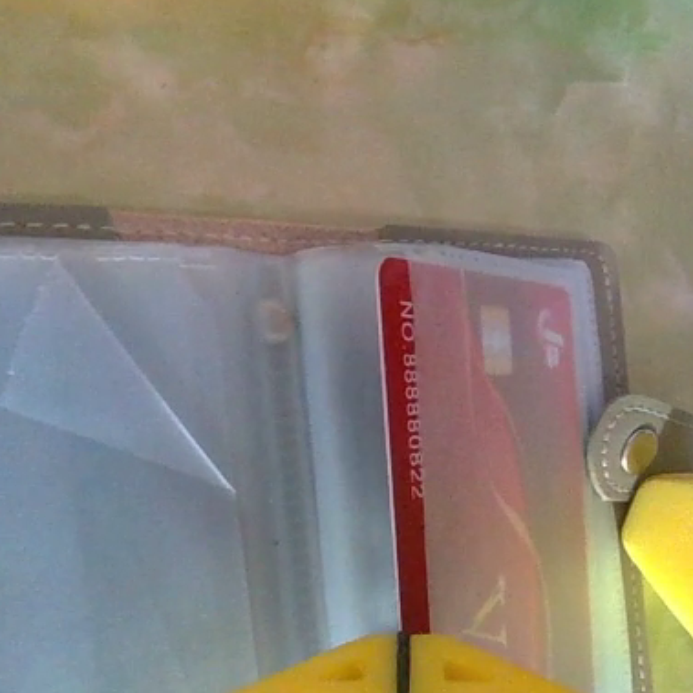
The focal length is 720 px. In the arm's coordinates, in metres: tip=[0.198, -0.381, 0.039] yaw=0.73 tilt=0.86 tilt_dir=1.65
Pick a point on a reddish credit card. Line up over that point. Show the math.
Reddish credit card: at (476, 344)
Going straight down, the gripper lands at: (372, 623)
Offset right in the picture: about 0.019 m
Offset up in the picture: about 0.042 m
Picture right, in the arm's axes = (cos(yaw), sin(yaw)) = (cos(0.73), sin(0.73)) = (0.745, 0.667)
Picture up, in the arm's axes = (-sin(yaw), cos(yaw)) = (-0.667, 0.745)
Move = offset right * picture right + offset up * picture up = 0.019 * (0.745, 0.667) + 0.042 * (-0.667, 0.745) = (-0.014, 0.044) m
New position = tip + move = (0.198, -0.381) + (-0.014, 0.044) = (0.184, -0.337) m
Length of the move = sqrt((-0.014)^2 + 0.044^2) = 0.046 m
Already lined up (within 0.02 m)? 0.046 >= 0.02, so no
